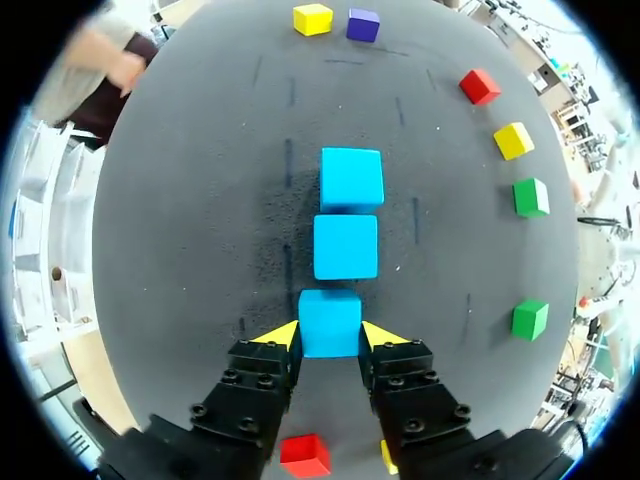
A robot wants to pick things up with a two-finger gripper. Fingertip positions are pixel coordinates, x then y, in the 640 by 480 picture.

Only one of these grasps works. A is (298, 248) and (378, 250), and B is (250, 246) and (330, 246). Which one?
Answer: A

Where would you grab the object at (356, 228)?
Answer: [[294, 248], [382, 248]]

